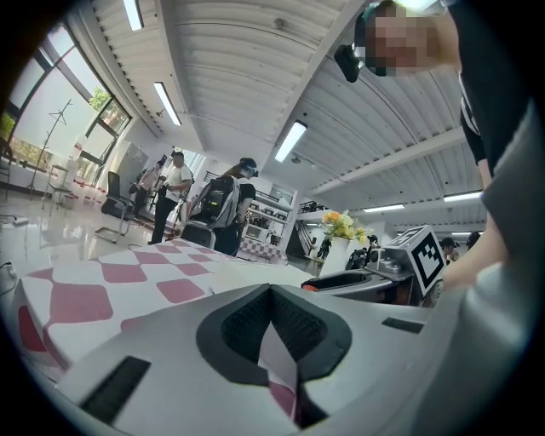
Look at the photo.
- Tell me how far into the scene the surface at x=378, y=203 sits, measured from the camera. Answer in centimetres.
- 356.0 centimetres
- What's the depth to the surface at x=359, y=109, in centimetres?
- 131.9 centimetres
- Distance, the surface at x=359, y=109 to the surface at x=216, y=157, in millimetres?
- 3970 millimetres
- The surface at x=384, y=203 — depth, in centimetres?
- 338.0 centimetres
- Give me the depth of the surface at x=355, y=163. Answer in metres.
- 2.452 metres
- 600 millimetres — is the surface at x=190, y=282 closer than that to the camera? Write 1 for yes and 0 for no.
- 1
